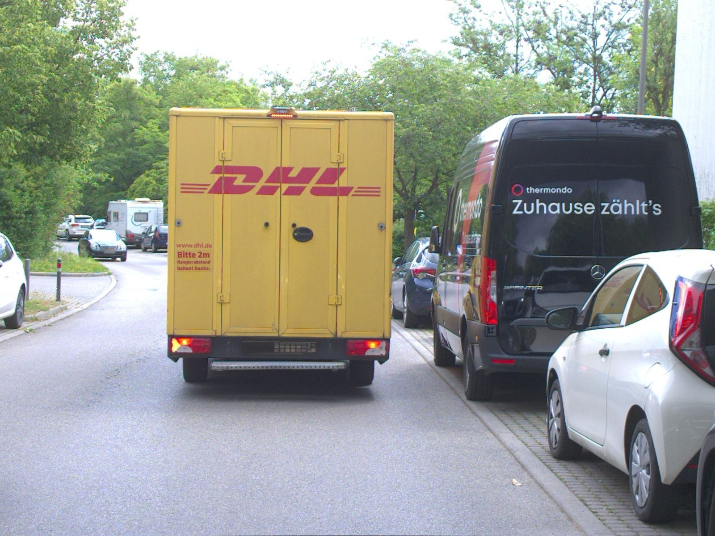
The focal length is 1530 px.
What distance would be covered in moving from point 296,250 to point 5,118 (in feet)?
42.7

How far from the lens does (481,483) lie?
977cm

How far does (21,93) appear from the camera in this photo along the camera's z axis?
2469 centimetres

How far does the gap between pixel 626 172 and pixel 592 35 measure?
1890 inches

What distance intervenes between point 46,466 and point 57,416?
8.80 ft

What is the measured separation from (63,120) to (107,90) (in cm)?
108

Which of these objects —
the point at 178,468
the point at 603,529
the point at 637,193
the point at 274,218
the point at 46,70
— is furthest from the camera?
the point at 46,70

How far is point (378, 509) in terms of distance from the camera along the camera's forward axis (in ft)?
28.7

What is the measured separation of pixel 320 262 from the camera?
13.8 meters

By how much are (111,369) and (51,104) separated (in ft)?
29.5

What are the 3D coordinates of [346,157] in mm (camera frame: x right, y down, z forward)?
(-95, -991, 13800)

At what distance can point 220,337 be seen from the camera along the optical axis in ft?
45.2

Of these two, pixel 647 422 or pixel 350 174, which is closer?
pixel 647 422

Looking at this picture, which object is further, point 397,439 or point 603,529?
point 397,439

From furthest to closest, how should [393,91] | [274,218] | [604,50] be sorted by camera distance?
[604,50], [393,91], [274,218]

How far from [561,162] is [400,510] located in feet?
16.4

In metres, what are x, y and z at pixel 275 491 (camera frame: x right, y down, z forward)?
(-0.50, 1.35, 9.35)

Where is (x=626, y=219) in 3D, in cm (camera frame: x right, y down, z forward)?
(225, -40, 1280)

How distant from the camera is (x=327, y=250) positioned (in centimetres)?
1383

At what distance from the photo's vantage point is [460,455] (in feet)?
36.4

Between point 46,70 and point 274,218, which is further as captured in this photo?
point 46,70

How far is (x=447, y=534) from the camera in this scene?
8.11m

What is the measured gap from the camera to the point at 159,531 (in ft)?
26.0
